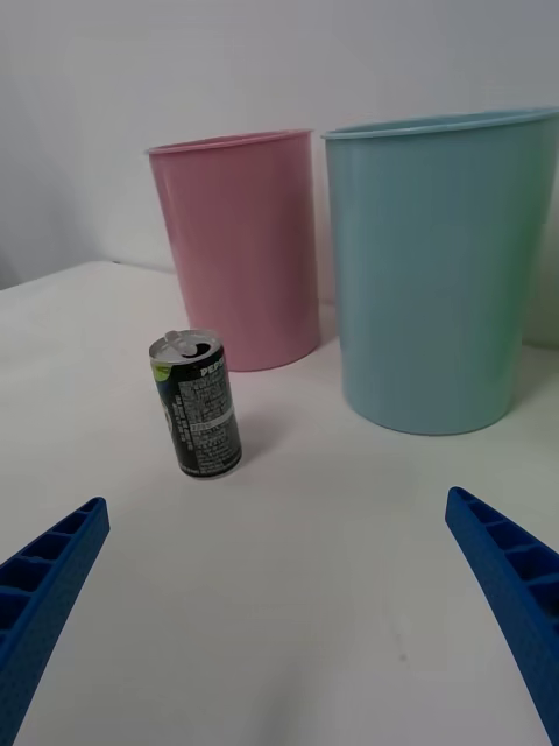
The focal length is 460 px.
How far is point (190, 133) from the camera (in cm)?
65.9
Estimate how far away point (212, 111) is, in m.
0.62
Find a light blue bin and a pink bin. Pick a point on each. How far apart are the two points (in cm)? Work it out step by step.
Light blue bin: pixel (443, 268), depth ≈ 29.5 cm
Pink bin: pixel (240, 245), depth ≈ 42.5 cm
Gap in the image plane ≈ 15.0 cm
Depth gap = 42.5 - 29.5 = 13.0 cm
Total distance = √(gap in the image plane² + depth gap²) = √(15.0² + 13.0²) = 19.8 cm
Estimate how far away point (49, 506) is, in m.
0.34
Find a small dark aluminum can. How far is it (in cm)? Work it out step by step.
Position in the image: (196, 402)
Edges: (182, 330), (211, 477)
Size in the image = √((211 - 182)² + (477 - 330)²) = 150 px
Actual size ≈ 11.3 cm
Depth = focal length · actual size / size in the image = 460 · 11.3 / 150 = 34.7 cm
